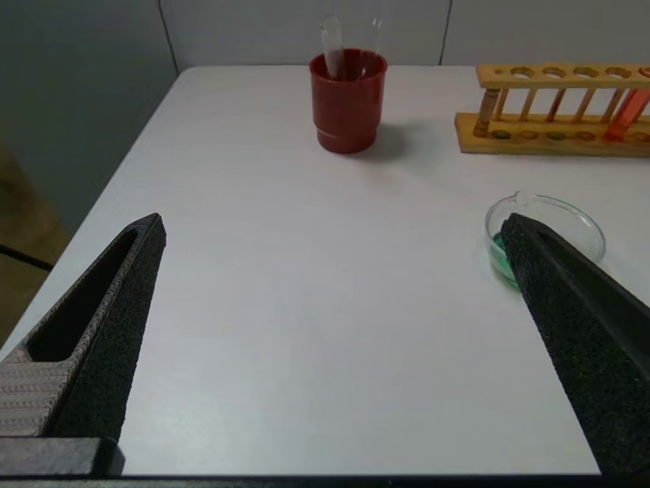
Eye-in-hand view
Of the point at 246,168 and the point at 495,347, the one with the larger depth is the point at 246,168.
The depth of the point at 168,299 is 37 cm.
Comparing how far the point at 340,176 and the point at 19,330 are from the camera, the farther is the point at 340,176.
